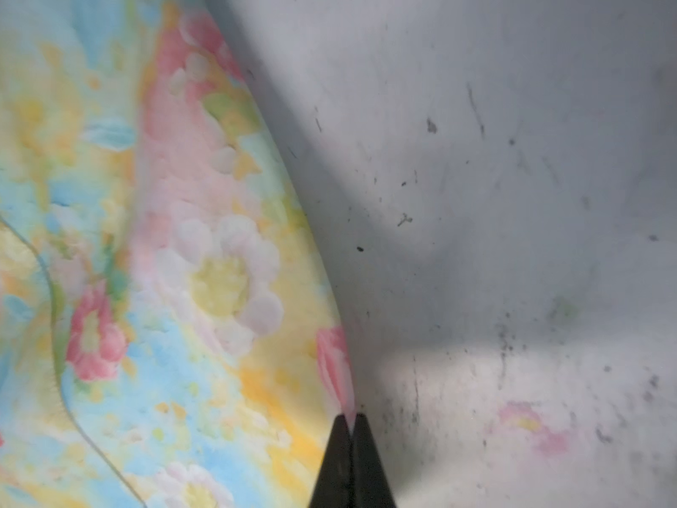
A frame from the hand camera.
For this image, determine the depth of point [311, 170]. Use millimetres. 117
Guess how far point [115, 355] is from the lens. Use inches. 5.2
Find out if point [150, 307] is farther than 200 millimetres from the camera no
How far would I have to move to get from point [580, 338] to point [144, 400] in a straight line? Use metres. 0.184
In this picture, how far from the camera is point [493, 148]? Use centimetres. 9.9
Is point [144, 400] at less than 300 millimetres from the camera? yes
